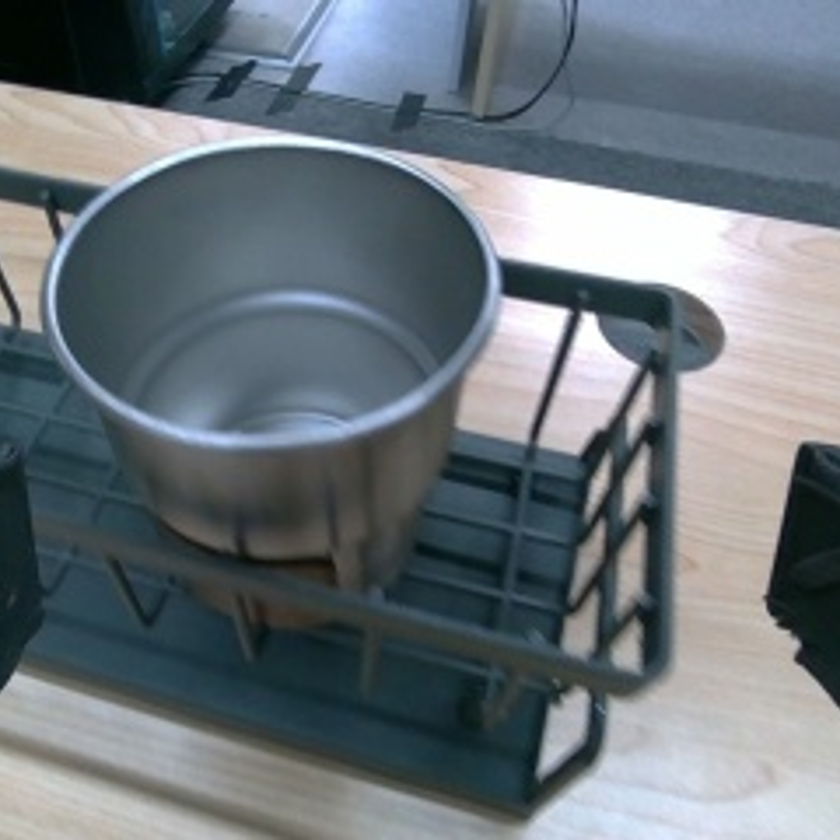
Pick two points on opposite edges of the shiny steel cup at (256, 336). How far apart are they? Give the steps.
Actual span ≈ 8.3 cm
Opposite edges: (183, 534), (328, 143)
Span in pixels = sqrt((328 - 183)^2 + (534 - 143)^2) = 417 px
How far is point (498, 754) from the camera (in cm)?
19.2
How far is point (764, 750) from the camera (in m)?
0.207
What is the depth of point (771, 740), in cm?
20.9
